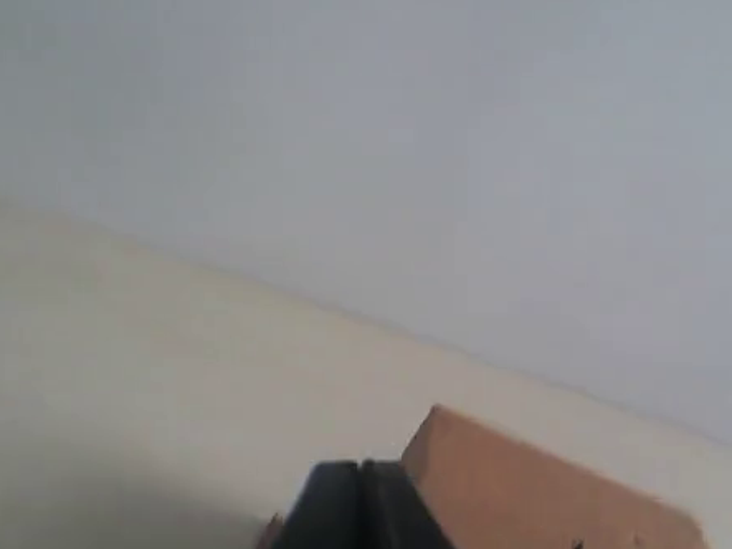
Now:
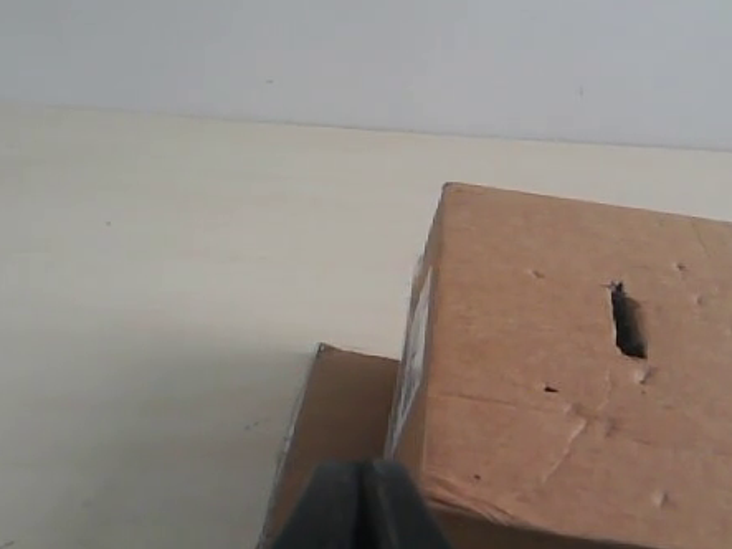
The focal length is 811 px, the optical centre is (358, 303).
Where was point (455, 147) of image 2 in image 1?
[438, 364]
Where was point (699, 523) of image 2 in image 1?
out of view
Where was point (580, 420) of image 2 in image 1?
out of view
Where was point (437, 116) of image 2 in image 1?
[428, 331]
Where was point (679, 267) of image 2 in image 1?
[635, 541]
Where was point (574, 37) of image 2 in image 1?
[566, 297]
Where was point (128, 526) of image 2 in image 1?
out of view
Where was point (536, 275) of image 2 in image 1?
[506, 514]
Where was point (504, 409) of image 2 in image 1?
out of view
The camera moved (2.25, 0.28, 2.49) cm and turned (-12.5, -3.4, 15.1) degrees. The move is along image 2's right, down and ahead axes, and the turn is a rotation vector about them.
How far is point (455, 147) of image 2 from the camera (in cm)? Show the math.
In image 1: (438, 364)
Lens distortion: small
With the camera's turn undone = (438, 364) rotated by (12.5, 3.4, -15.1) degrees = (478, 158)
Disparity in x = 478 - 455 = 23 px
Pixels from centre = 478 - 358 = 120 px
Depth = (focal length * move right - pixels from centre * move ahead) / disparity = (811 * 2.25 - 120 * 2.49) / 23 = (1824.75 - 298.8) / 23 = 1525.95 / 23 = 66.3 cm
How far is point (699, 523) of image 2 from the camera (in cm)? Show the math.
In image 1: out of view, so can't triangulate
Estimated depth ≈ 21.4 cm
